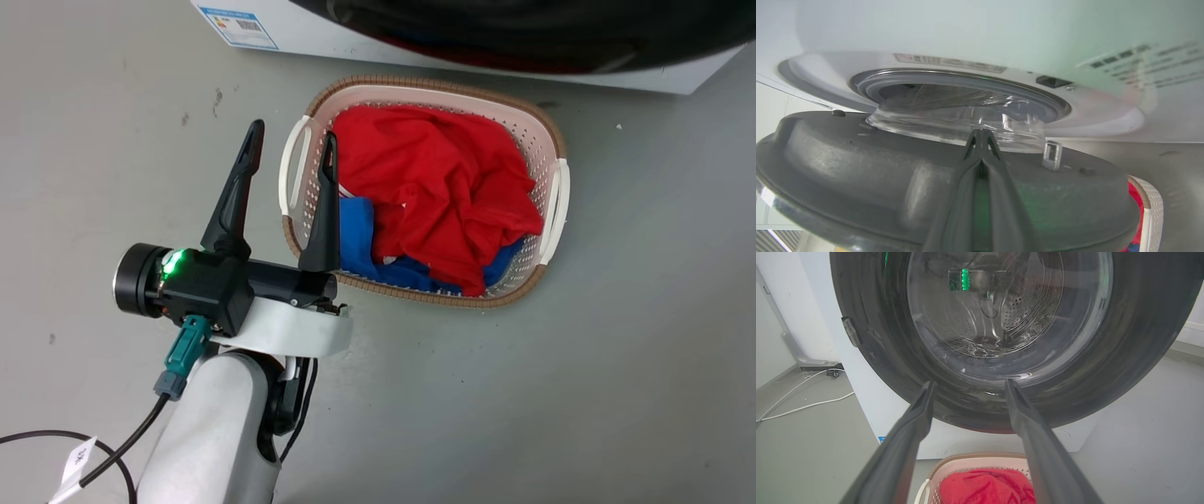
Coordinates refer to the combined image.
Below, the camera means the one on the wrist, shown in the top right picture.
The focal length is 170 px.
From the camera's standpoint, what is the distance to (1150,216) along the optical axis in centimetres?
30.7

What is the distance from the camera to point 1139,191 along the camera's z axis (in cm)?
32.9

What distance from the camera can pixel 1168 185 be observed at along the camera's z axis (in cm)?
39.2

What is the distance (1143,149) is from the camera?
45.0 cm

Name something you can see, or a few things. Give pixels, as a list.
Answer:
- glass bowl [924,124]
